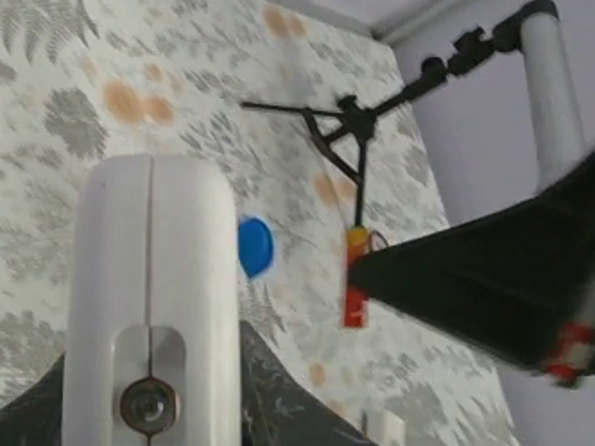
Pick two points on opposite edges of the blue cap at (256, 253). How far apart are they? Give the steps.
Actual size ≈ 5.2 cm
Edges: (256, 217), (256, 276)
Apparent size = 276 − 217 = 59 px
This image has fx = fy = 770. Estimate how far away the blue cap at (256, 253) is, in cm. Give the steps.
Depth = focal length × actual size ÷ apparent size = 770 × 5.2 ÷ 59 = 67.9 cm
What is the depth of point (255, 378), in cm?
10.9
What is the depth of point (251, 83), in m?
0.784
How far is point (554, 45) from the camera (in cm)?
61.3
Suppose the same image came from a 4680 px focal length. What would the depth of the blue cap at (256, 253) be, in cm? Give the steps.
Depth = focal length × actual size ÷ apparent size = 4680 × 5.2 ÷ 59 = 412.5 cm
